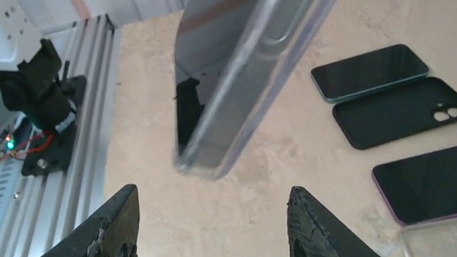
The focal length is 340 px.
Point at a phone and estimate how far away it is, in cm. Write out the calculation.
Position in the image: (441, 184)
Edge pixels: (430, 153), (445, 217)
Apparent size = sqrt((445 - 430)**2 + (217 - 153)**2) = 66 px
Physical size ~ 7.1 cm
Depth = focal length * physical size / apparent size = 340 * 7.1 / 66 = 36.6 cm
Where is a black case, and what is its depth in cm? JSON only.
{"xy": [395, 113], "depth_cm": 42.8}
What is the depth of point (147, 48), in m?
0.654
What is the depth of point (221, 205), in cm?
39.5
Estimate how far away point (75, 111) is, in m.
0.553
